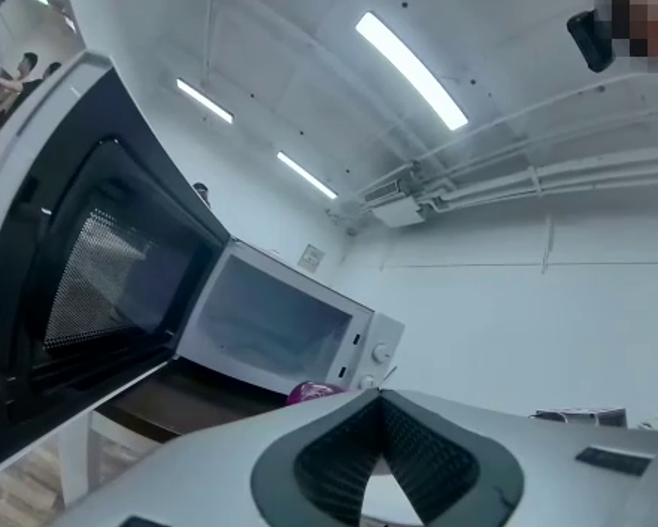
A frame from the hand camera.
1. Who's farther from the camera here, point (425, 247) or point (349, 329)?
point (425, 247)
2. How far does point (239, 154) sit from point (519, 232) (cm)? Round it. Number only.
484
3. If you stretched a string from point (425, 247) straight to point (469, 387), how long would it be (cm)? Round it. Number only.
203
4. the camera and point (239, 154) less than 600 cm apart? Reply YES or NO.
YES
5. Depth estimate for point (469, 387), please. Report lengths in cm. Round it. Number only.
156
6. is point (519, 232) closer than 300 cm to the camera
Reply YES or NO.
YES
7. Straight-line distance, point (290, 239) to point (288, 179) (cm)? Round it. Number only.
124
